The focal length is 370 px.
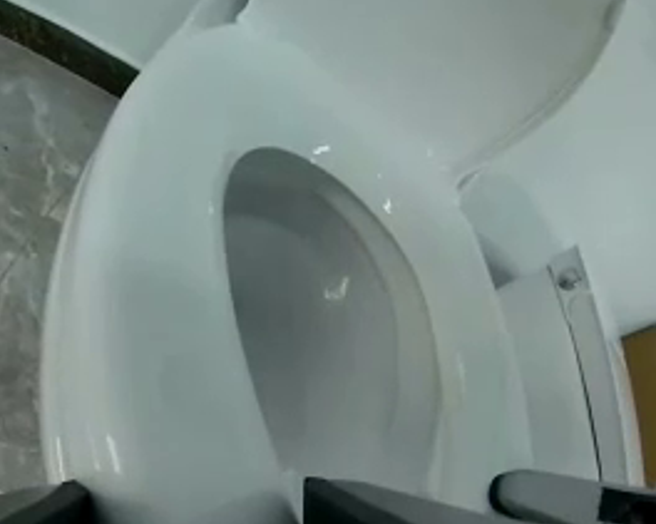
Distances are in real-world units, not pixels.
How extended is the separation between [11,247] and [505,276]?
1.18 metres

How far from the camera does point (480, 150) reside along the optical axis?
0.46 m

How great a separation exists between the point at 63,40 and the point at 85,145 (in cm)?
27.2

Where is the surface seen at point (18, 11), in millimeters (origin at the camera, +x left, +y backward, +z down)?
(602, -549, -576)

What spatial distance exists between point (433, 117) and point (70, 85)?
72.4 cm

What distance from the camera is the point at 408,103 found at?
0.42 m

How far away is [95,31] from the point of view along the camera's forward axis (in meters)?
0.62

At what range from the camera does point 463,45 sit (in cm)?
38.6

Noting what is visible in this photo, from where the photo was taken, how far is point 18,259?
42.7 centimetres

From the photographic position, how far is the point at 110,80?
0.70 meters

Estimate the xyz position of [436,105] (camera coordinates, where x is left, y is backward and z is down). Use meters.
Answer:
(-0.124, -0.423, -0.171)

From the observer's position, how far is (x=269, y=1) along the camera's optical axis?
32.5cm

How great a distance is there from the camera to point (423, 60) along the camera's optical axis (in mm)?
392

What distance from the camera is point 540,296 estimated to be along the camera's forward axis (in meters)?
0.81

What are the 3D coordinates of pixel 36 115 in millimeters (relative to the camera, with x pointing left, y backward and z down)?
(533, -556, -306)
